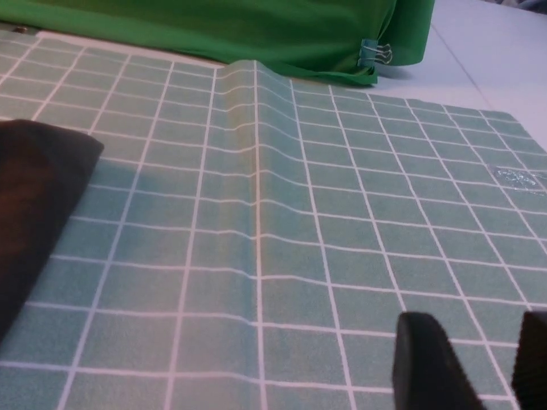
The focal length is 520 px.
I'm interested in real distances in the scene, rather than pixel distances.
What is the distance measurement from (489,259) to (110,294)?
273 mm

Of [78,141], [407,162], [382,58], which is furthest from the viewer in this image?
[382,58]

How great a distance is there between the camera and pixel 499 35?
970mm

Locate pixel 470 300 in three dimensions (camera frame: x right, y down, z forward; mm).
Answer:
(135, 66, 348)

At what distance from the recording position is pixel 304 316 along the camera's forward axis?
31.0cm

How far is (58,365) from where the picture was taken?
25.8 cm

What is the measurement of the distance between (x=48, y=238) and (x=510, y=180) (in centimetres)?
41.5

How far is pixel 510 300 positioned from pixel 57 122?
38.2cm

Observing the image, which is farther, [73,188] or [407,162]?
[407,162]

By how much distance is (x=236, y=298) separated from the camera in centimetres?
31.3

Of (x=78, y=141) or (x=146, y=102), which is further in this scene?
(x=146, y=102)

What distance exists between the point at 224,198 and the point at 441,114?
0.340 metres

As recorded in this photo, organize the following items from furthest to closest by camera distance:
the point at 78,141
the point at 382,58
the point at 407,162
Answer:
the point at 382,58, the point at 407,162, the point at 78,141

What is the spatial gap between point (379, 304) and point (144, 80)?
36.3 centimetres

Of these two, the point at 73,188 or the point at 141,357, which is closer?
the point at 141,357

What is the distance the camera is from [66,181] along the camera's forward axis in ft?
1.206

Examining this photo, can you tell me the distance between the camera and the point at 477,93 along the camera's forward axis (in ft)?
2.281

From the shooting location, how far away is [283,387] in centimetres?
26.7

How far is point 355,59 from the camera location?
650 millimetres

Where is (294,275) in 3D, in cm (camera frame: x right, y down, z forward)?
(1.4, 4.6, 33.9)

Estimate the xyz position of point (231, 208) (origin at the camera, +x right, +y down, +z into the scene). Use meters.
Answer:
(-0.031, 0.002, 0.387)

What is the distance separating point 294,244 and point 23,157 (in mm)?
198

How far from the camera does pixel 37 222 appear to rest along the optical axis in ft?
1.079
